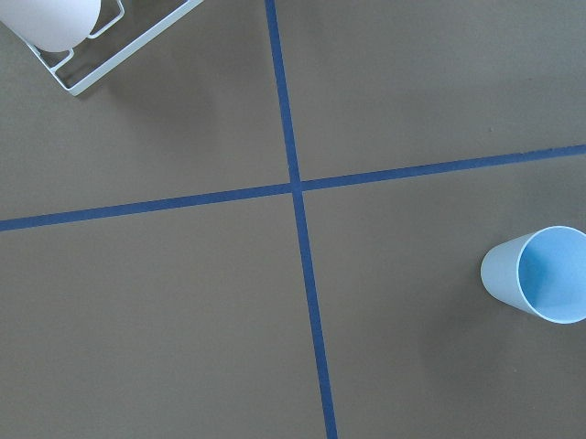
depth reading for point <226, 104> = 42.6 cm.
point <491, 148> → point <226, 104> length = 27.2 cm.
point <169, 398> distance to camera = 39.8 cm.
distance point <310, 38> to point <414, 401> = 37.5 cm.
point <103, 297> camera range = 40.4 cm.
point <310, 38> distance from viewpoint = 43.6 cm.
